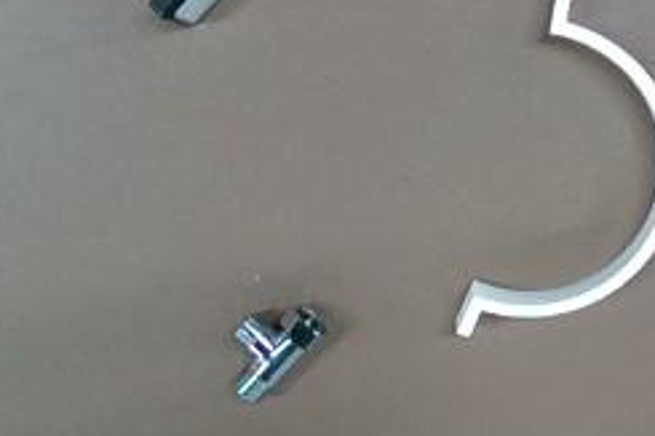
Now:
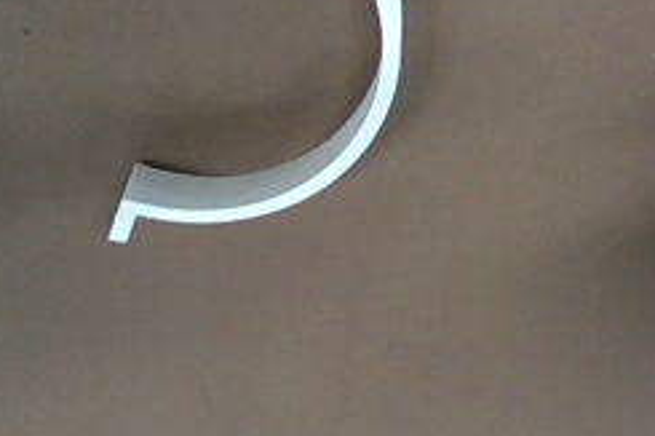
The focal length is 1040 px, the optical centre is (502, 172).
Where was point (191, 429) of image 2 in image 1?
out of view
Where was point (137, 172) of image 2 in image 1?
[477, 286]
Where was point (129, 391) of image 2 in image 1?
out of view
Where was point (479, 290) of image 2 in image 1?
out of view
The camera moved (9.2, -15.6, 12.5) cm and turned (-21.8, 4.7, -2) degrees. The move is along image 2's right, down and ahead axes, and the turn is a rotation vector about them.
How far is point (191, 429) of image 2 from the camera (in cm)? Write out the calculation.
Same point in image 1: out of view, so can't triangulate
Depth by eye ≈ 50.5 cm
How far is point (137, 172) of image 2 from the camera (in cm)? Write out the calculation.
Same point in image 1: (477, 286)
Lens distortion: small
With the camera's turn undone = (477, 286) rotated by (21.8, -4.7, 2) degrees = (391, -120)
Shift in y = -120 − 172 = -292 px
Pixels from centre = -120 − 172 = -292 px
Depth = (focal length × move down − pixels from centre × move ahead) ÷ shift = (1040 × (-15.6) − (-292) × 12.5) ÷ (-292) = (-16224 − (-3650)) ÷ (-292) = -12574 ÷ (-292) = 43.1 cm
